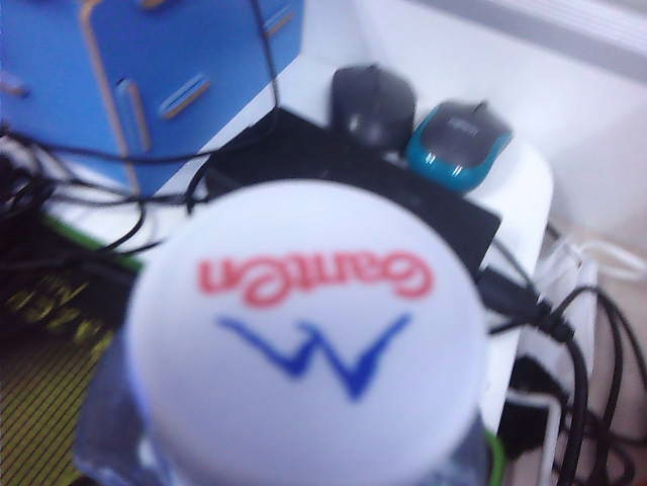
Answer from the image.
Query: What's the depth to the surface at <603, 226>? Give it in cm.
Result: About 37.9 cm.
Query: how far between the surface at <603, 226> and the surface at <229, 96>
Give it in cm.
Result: 31.1 cm or so.
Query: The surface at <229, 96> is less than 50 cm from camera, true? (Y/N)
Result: Y
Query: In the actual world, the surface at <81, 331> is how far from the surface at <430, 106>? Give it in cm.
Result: My estimate is 28.3 cm.
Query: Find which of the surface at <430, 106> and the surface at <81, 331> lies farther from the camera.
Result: The surface at <430, 106> is deeper.
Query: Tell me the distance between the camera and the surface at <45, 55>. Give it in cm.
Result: 21.9 cm from the camera.
